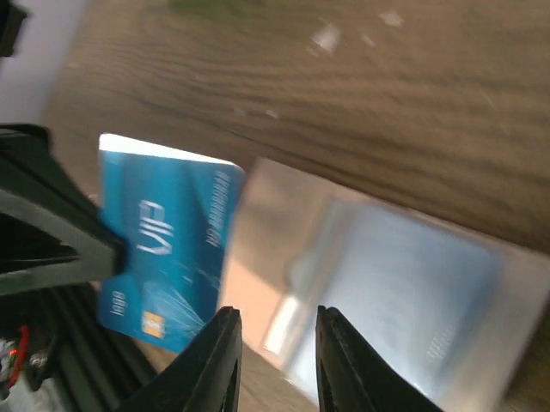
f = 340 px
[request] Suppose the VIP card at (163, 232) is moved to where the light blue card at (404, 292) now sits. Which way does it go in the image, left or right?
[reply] right
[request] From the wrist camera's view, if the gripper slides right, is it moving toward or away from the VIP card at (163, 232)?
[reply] away from
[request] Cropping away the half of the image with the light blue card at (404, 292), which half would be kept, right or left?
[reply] left
